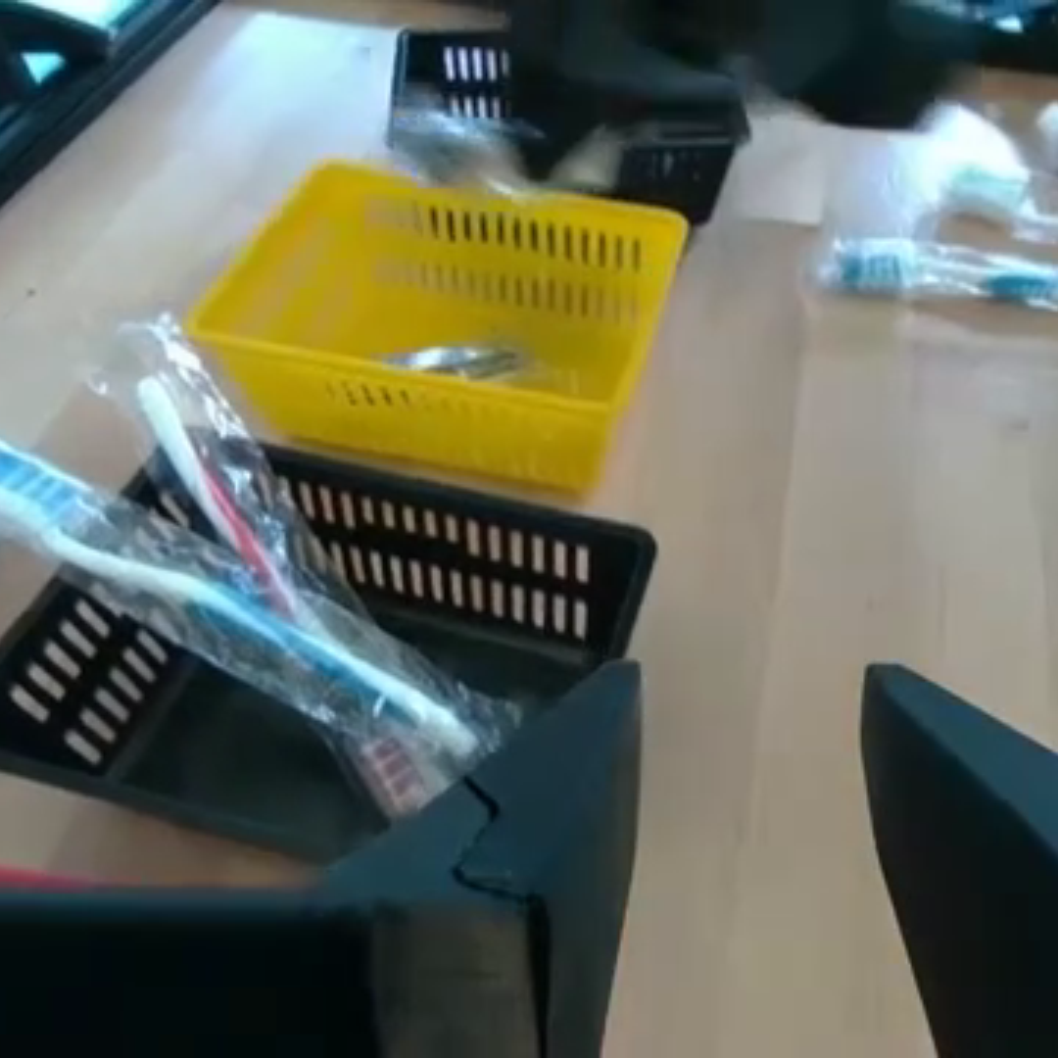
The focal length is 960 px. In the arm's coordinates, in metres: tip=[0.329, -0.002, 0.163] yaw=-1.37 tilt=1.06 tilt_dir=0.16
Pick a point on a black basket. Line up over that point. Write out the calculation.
Black basket: pixel (498, 583)
Spot straight below the gripper: (659, 1056)
Error right in the image: about -0.052 m
Error up in the image: about 0.127 m
Image right, in the arm's axes = (cos(yaw), sin(yaw)) = (cos(-1.37), sin(-1.37)) = (0.199, -0.980)
Image up, in the arm's axes = (-sin(yaw), cos(yaw)) = (0.980, 0.199)
Move = error right * image right + error up * image up = -0.052 * (0.199, -0.980) + 0.127 * (0.980, 0.199) = (0.114, 0.076) m
Target = tip + move = (0.329, -0.002) + (0.114, 0.076) = (0.443, 0.074) m
Length of the move = sqrt(0.114^2 + 0.076^2) = 0.137 m
Lined up already (within 0.02 m)? 0.137 >= 0.02, so no
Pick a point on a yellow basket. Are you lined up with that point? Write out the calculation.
Yellow basket: pixel (395, 265)
Spot straight below the gripper: (659, 1056)
Error right in the image: about -0.113 m
Error up in the image: about 0.290 m
Image right, in the arm's axes = (cos(yaw), sin(yaw)) = (cos(-1.37), sin(-1.37)) = (0.199, -0.980)
Image up, in the arm's axes = (-sin(yaw), cos(yaw)) = (0.980, 0.199)
Move = error right * image right + error up * image up = -0.113 * (0.199, -0.980) + 0.290 * (0.980, 0.199) = (0.262, 0.168) m
Target = tip + move = (0.329, -0.002) + (0.262, 0.168) = (0.591, 0.166) m
Length of the move = sqrt(0.262^2 + 0.168^2) = 0.311 m
Lined up (within 0.02 m)? 0.311 >= 0.02, so no
